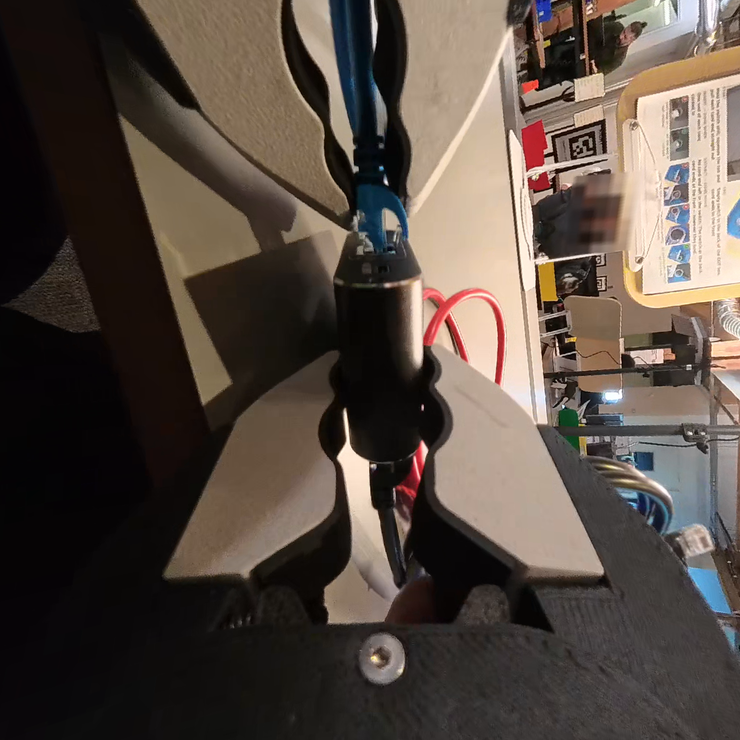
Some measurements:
> ok so the spot at (46, 506) and the spot at (541, 699), which one is further away from the camera in this shot
Answer in JSON.
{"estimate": "spot at (46, 506)"}
> the depth at the spot at (133, 1), in cm? Answer in JSON.
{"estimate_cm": 7.1}
> The spot at (307, 219) or the spot at (263, 2): which one is nearer the camera? Answer in JSON.
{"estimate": "spot at (263, 2)"}
> Looking at this photo, what's the depth of the spot at (191, 287), in cm? Answer in JSON.
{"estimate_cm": 10.6}
> How far does the spot at (73, 93) lie from the point of view of this shot, in cm? Answer in JSON.
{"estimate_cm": 9.5}
